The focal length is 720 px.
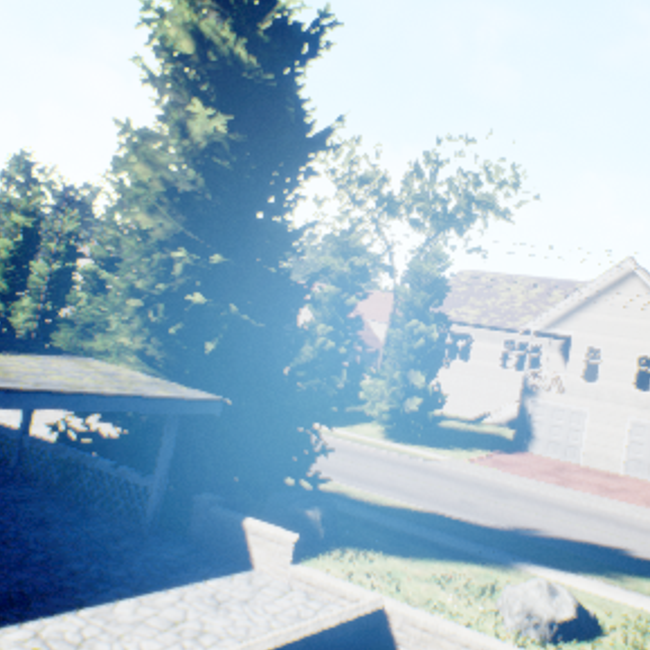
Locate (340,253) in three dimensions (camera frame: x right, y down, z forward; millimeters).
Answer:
(1143, -4260, 42013)

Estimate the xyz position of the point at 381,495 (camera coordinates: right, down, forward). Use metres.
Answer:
(1.92, 5.34, 23.13)

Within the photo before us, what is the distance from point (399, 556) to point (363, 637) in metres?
4.65

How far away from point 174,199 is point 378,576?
9.38 metres

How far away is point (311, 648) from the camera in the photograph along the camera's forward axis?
11.3 metres

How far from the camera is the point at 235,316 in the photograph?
16180 mm

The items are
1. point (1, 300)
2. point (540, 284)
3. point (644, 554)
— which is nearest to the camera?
point (644, 554)

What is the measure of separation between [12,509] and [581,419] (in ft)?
95.7

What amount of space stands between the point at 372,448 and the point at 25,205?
41.8 m

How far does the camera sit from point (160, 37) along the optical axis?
16428 mm

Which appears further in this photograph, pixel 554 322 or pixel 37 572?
pixel 554 322

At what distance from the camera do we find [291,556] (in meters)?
14.2

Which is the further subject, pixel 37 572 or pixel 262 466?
pixel 262 466

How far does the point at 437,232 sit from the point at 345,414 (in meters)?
24.2

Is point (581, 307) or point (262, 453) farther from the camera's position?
point (581, 307)

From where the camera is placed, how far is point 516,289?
4978cm

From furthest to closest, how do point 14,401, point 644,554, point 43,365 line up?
point 644,554 → point 43,365 → point 14,401

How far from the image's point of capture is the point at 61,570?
1332cm

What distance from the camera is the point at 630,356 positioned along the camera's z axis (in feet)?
119

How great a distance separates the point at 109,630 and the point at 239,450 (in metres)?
7.53

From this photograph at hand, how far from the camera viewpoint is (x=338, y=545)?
17089 mm

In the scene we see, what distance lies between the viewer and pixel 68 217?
195 ft

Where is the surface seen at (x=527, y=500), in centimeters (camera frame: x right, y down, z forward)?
(776, 660, 2685)
